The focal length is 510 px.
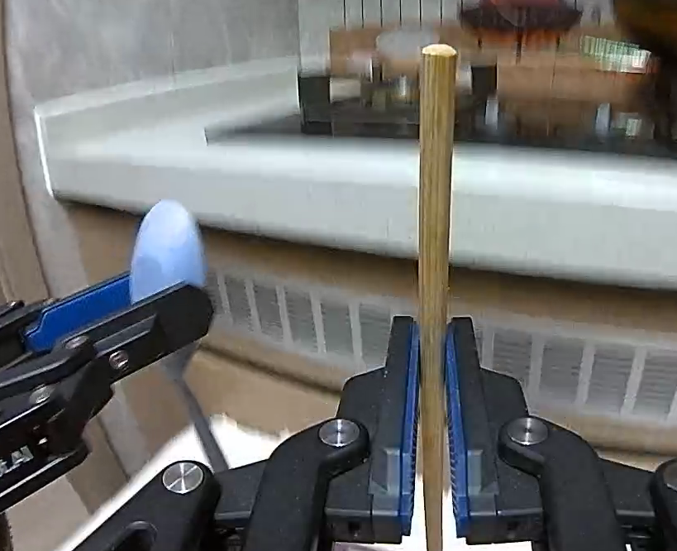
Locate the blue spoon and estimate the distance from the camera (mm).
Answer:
(167,241), 174 mm

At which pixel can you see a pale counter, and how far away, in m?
(599, 216), 0.260 m

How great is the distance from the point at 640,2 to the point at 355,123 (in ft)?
1.046

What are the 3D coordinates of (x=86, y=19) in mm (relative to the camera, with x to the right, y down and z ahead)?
(-352, -315, 558)

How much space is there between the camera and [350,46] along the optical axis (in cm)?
90.9

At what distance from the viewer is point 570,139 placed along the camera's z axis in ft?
1.175

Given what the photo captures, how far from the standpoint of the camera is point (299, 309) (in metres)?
0.449

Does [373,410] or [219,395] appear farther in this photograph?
[219,395]

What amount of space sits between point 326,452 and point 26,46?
2.103ft

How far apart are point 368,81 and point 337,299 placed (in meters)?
0.359

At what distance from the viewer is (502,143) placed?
355mm

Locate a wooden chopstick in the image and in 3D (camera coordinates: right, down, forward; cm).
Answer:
(434, 199), at (1.9, -1.5, 10.1)

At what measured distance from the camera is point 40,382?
10.3 cm

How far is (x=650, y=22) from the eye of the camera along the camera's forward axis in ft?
1.245

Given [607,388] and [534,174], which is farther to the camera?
[607,388]

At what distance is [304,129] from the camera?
19.81 inches

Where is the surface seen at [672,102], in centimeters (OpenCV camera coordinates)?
(32.5, -16.4, 40.1)

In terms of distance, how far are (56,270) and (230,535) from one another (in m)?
0.652

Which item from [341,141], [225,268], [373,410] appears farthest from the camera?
[225,268]

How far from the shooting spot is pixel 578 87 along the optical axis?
704 mm
